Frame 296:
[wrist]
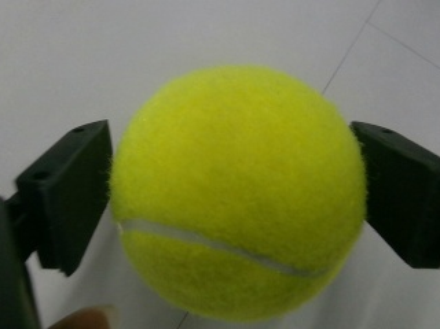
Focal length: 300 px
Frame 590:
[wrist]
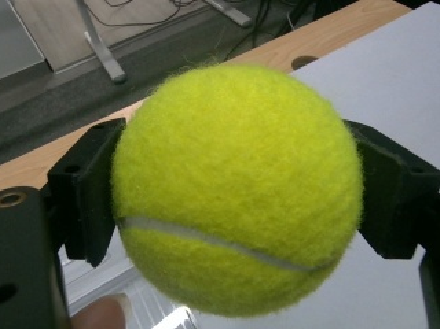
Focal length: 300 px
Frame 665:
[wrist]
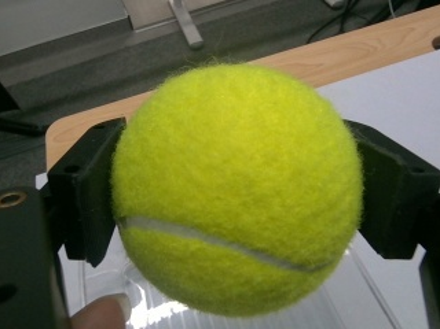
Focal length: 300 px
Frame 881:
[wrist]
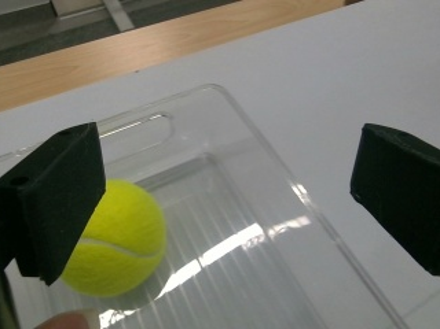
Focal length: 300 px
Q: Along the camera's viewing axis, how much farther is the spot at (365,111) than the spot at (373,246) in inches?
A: 3.0 inches.
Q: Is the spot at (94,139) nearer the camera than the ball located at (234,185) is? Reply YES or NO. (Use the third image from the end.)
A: NO.
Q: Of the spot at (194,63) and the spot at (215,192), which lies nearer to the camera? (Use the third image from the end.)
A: The spot at (215,192).
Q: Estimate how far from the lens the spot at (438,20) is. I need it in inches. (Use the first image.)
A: About 5.9 inches from the camera.
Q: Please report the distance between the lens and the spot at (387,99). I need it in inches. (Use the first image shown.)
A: Approximately 5.3 inches.
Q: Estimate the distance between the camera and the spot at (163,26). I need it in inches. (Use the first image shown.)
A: The spot at (163,26) sits about 5.0 inches away.
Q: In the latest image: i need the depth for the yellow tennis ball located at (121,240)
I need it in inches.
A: About 6.0 inches from the camera.
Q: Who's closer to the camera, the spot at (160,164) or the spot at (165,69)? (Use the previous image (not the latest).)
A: It looks like the spot at (160,164) is nearer.
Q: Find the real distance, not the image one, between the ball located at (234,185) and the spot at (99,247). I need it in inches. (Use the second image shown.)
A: Straight line: 1.8 inches.
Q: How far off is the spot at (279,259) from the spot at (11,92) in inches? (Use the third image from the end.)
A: Best guess: 70.5 inches.
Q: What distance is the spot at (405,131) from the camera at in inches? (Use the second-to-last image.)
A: That's 12.4 inches.
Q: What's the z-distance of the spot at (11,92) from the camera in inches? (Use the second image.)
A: It's roughly 57.2 inches from the lens.
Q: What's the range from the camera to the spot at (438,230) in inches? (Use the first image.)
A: It's 2.8 inches away.
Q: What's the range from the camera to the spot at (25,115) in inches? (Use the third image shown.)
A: Maybe 50.3 inches.
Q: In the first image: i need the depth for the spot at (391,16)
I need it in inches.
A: Roughly 5.8 inches.
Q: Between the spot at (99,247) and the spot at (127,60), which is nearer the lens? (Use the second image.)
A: The spot at (99,247) is the nearer one.
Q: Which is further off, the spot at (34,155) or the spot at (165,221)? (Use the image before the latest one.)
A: The more distant is the spot at (34,155).
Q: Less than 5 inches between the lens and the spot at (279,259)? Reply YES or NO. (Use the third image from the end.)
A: YES.
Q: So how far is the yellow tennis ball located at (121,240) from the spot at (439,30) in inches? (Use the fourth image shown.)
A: They're about 17.9 inches apart.
